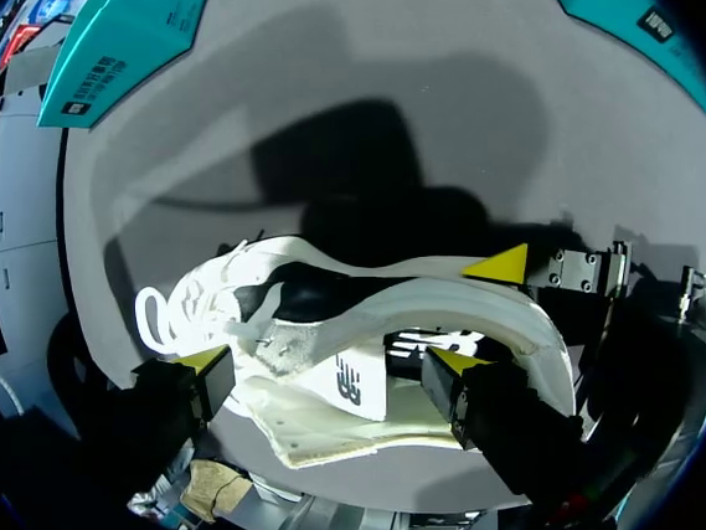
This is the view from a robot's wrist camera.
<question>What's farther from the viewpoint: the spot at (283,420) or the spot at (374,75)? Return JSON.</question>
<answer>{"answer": "spot at (374,75)"}</answer>
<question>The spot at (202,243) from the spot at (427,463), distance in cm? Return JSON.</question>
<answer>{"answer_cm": 32.8}</answer>
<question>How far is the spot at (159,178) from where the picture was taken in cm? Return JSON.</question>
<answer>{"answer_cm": 22.8}</answer>
